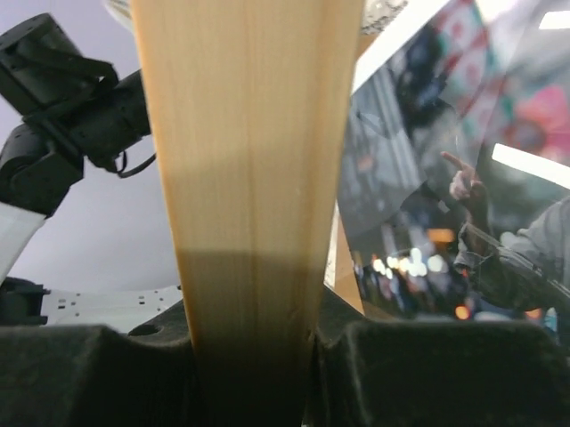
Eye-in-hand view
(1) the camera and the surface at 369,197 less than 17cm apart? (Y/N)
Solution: N
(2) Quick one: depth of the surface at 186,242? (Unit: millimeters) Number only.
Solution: 56
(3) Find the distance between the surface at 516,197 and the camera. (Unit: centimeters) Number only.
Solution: 15.0
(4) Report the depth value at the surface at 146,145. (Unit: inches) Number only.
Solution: 27.7
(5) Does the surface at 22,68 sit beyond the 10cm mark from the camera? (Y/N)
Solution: Y
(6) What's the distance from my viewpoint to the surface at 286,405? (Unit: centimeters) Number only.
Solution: 7.6
